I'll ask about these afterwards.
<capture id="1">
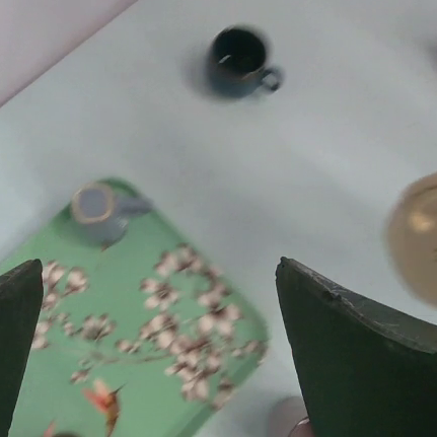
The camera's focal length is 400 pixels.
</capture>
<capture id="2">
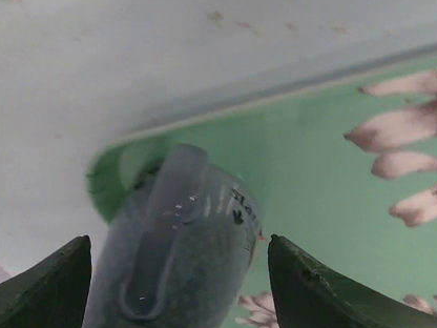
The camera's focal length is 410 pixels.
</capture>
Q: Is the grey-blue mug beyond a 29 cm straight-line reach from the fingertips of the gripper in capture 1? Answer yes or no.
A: yes
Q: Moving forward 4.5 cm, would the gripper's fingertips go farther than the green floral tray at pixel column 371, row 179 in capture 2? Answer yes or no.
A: yes
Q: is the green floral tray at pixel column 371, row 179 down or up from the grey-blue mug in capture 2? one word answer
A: up
